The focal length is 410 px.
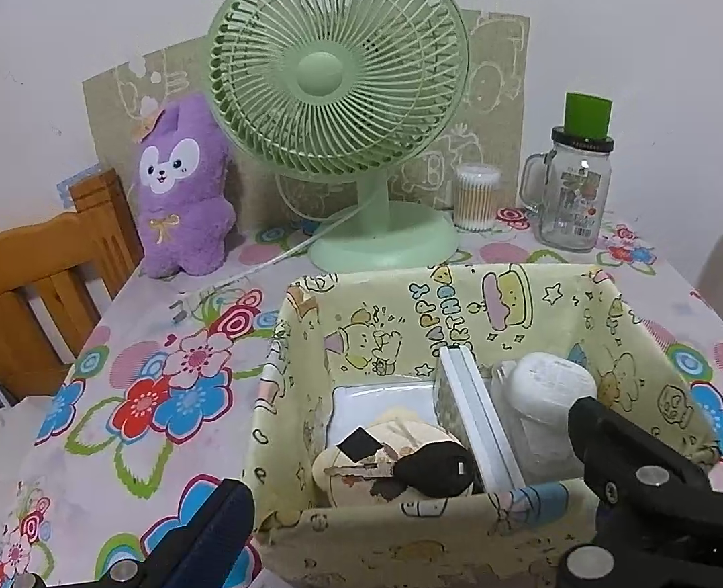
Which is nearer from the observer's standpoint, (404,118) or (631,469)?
(631,469)

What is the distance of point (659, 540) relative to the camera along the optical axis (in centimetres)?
4.5

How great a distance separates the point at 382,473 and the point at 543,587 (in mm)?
110

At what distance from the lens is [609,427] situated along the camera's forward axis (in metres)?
0.083

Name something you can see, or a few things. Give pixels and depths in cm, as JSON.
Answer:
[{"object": "white tray", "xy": [378, 397], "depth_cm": 27.9}]

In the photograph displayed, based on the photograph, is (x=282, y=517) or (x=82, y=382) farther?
(x=82, y=382)

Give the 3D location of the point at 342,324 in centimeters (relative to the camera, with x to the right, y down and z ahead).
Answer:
(-1.2, 1.9, 25.8)

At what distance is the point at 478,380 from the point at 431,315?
50 millimetres

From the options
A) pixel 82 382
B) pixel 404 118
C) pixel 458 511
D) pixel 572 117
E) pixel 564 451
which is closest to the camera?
pixel 458 511

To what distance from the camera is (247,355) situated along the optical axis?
34.8cm

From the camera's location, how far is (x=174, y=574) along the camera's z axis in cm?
6.3

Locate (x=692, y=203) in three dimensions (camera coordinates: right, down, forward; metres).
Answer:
(0.569, -0.194, 0.549)

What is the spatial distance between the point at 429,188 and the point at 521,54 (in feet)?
0.763

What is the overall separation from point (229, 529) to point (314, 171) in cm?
31.6

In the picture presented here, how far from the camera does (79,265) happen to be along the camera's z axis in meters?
0.580

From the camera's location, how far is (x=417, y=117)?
31.3 cm

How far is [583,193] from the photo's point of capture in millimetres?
406

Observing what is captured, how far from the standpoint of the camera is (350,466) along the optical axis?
199 mm
